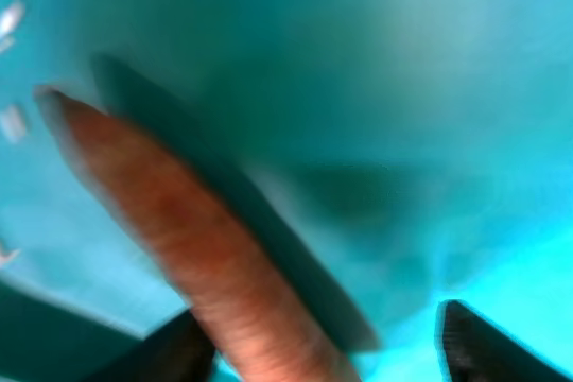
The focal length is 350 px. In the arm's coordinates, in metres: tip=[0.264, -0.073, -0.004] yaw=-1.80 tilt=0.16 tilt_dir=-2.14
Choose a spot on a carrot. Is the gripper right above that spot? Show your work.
Carrot: at (261, 328)
Spot straight below the gripper: (325, 296)
Offset right in the picture ~ -0.017 m
Offset up in the picture ~ 0.012 m, after correcting for the viewing angle (in raw pixels, the point is below the landing spot)
Picture right, in the arm's axes = (cos(yaw), sin(yaw)) = (cos(-1.80), sin(-1.80)) = (-0.227, -0.974)
Picture up, in the arm's axes = (-sin(yaw), cos(yaw)) = (0.974, -0.227)
Move = offset right * picture right + offset up * picture up = -0.017 * (-0.227, -0.974) + 0.012 * (0.974, -0.227) = (0.016, 0.014) m
New position = tip + move = (0.264, -0.073) + (0.016, 0.014) = (0.280, -0.059) m
Length of the move = sqrt(0.016**2 + 0.014**2) = 0.021 m
Lined up (within 0.02 m)? 0.021 >= 0.02, so no
